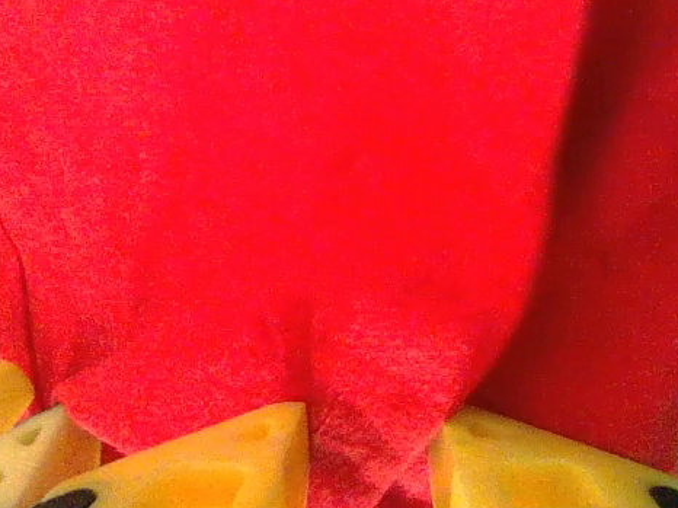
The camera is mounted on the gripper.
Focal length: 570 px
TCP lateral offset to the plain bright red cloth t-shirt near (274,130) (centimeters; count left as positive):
+1.8
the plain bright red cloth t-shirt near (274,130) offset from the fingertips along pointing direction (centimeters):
3.4
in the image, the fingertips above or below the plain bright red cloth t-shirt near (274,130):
below
